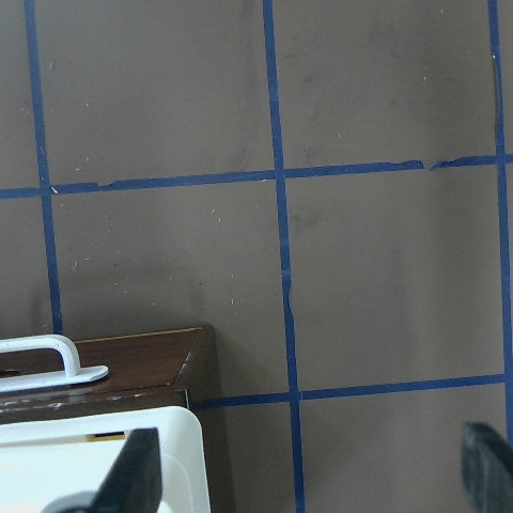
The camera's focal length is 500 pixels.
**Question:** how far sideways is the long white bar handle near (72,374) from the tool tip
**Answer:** 15.6 cm left

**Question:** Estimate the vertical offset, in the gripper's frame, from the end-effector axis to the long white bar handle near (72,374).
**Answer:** 4.6 cm down

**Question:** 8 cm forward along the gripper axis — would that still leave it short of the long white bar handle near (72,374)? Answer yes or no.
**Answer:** yes

